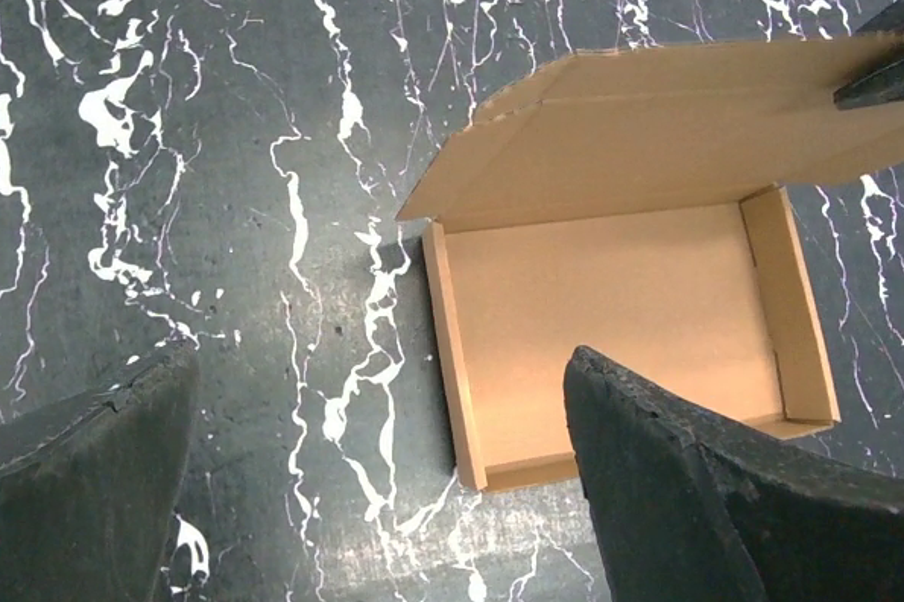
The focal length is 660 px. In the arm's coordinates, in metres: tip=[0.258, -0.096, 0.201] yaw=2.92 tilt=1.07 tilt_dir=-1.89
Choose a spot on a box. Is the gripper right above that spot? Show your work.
Box: at (614, 245)
Spot straight below the gripper: (319, 377)
Error right in the picture ≈ 0.164 m
Error up in the picture ≈ 0.074 m
Picture right, in the arm's axes = (cos(yaw), sin(yaw)) = (cos(2.92), sin(2.92)) = (-0.976, 0.220)
Picture up, in the arm's axes = (-sin(yaw), cos(yaw)) = (-0.220, -0.976)
Move = error right × picture right + error up × picture up = 0.164 × (-0.976, 0.220) + 0.074 × (-0.220, -0.976) = (-0.176, -0.036) m
Target = tip + move = (0.258, -0.096) + (-0.176, -0.036) = (0.082, -0.132) m
Length of the move = √((-0.176)² + (-0.036)²) = 0.180 m
Lined up (within 0.02 m)? 0.180 ≥ 0.02, so no
